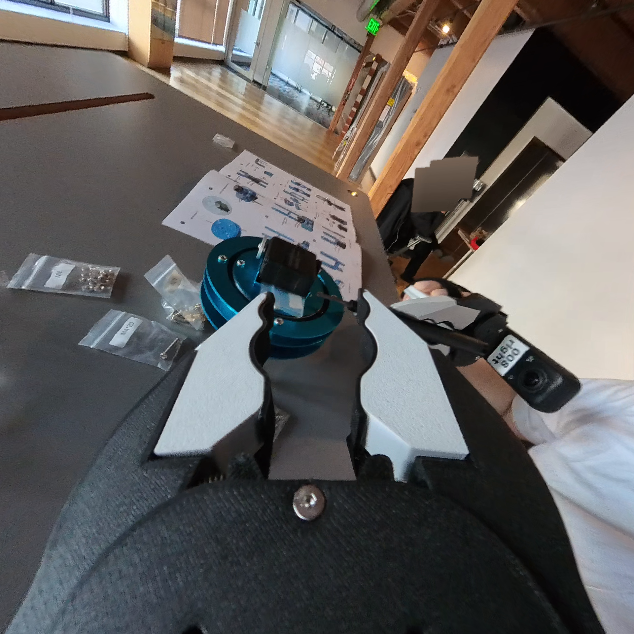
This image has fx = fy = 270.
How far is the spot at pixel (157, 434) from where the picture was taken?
Approximately 6.6 centimetres

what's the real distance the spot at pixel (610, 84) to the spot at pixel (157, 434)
Approximately 627.6 centimetres

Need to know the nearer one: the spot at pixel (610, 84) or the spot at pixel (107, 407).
The spot at pixel (107, 407)

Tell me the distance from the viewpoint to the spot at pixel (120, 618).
Approximately 3.8 centimetres

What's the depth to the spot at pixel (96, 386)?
Approximately 18.0 centimetres

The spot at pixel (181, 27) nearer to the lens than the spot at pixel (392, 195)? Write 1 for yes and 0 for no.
0

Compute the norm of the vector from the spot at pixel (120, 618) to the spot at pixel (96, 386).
Approximately 18.7 centimetres

